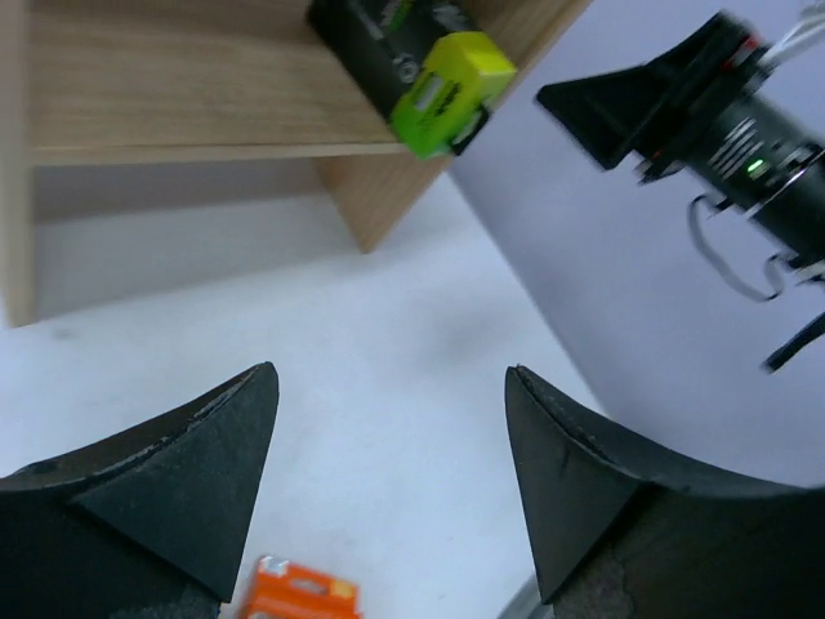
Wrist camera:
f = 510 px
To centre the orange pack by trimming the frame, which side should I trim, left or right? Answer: right
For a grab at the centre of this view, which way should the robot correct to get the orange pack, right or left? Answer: left
